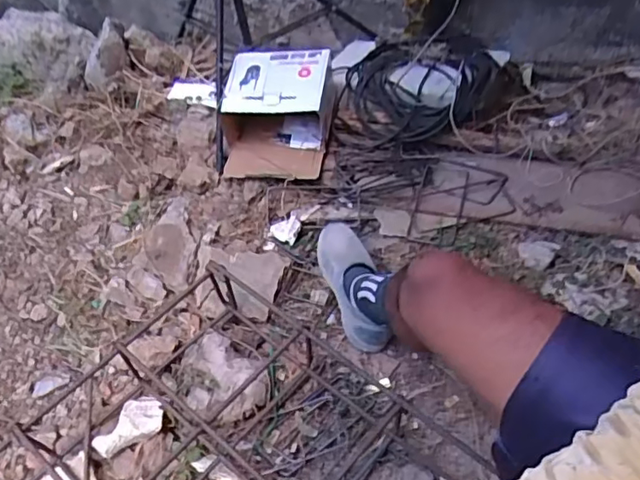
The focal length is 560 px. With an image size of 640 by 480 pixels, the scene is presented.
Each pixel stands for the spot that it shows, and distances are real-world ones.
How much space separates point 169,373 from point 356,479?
1.157 feet

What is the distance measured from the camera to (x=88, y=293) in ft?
3.48

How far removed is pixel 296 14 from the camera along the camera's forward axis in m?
1.54

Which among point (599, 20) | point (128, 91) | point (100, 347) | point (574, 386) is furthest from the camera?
point (599, 20)

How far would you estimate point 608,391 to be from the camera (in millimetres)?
491

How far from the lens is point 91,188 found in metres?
1.22

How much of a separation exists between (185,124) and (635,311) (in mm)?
1019

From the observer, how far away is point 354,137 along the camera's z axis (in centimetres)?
137.3

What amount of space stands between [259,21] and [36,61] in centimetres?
60.7

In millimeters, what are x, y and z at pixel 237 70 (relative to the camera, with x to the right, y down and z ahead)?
(-188, -373, 1256)

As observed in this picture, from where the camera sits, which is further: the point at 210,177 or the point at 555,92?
the point at 555,92

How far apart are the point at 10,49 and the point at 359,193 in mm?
1017

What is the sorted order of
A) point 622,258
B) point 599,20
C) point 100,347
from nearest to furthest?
point 100,347
point 622,258
point 599,20

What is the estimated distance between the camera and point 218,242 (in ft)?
3.65

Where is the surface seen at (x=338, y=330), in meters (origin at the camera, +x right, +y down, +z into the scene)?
(0.031, 0.166, 1.024)

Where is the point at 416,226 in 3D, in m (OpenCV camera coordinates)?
(0.194, -0.024, 1.193)

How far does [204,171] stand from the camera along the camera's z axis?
125.8 centimetres

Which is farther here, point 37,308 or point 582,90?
point 582,90

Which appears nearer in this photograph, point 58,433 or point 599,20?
point 58,433

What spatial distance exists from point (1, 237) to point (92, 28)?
30.42 inches

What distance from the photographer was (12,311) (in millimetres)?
1018

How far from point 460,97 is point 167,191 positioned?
2.280ft

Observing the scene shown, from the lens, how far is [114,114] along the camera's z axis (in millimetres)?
1338
